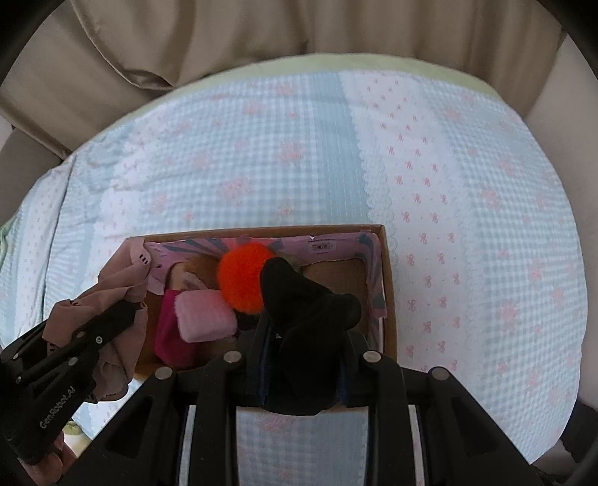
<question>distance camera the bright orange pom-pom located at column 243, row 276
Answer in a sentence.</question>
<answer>That's 231 millimetres.</answer>
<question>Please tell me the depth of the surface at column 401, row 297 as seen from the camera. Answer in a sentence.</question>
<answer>I'd say 260 millimetres.</answer>
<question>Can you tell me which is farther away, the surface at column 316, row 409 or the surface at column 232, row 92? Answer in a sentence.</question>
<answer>It's the surface at column 232, row 92.</answer>
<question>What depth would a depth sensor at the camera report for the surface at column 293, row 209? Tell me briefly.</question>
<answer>Somewhere near 311 millimetres.</answer>
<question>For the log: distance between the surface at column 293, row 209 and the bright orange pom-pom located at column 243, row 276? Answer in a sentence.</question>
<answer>It's about 127 millimetres.</answer>
